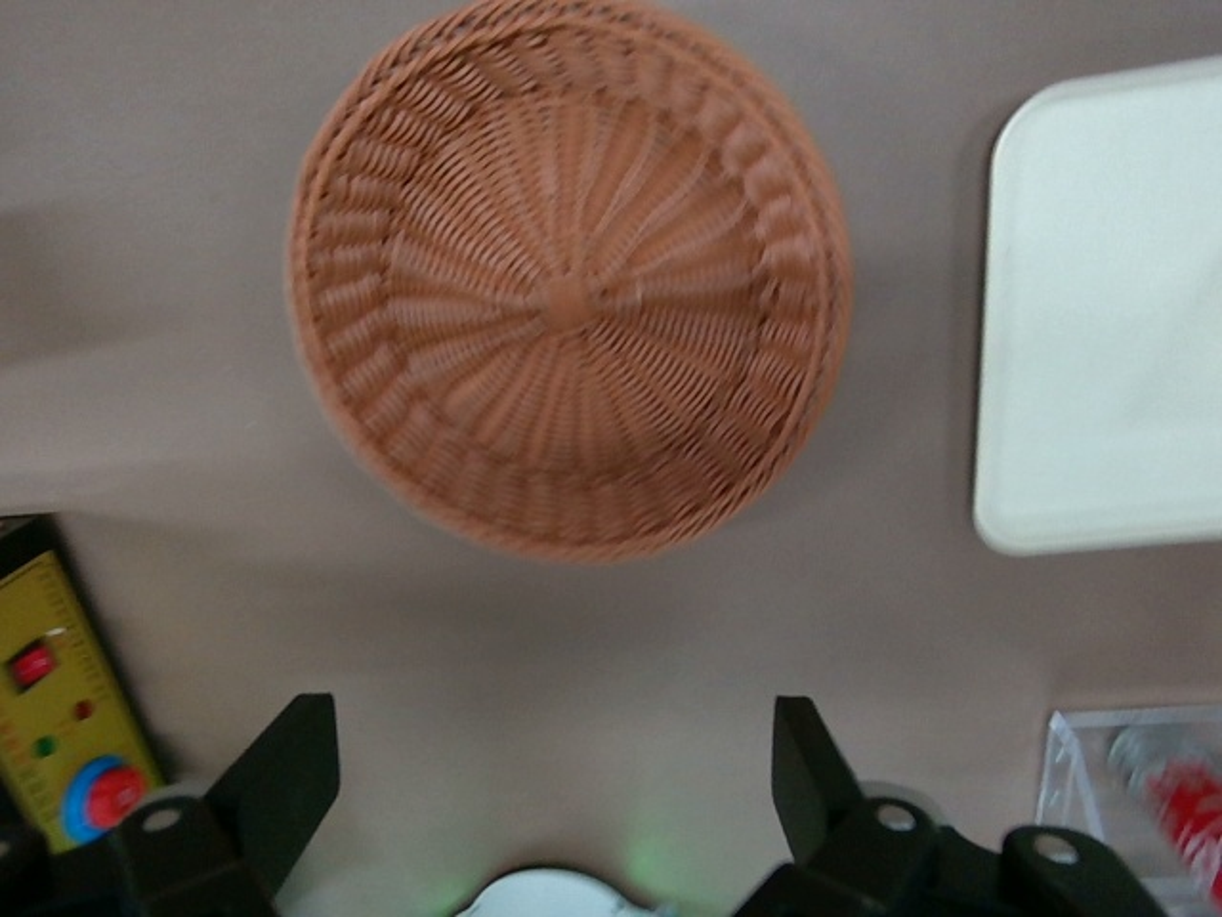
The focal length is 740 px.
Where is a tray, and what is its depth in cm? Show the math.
Position in the image: (1110, 346)
Edges: (1096, 77), (1096, 549)
Apparent size = 549 - 77 = 472 px
Real size ≈ 27.4 cm
Depth = focal length × real size / apparent size = 740 × 27.4 / 472 = 43.0 cm
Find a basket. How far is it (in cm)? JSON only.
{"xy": [566, 289], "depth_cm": 42.2}
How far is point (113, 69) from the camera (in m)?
0.403
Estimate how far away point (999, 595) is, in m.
0.492
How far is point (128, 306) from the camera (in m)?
0.457
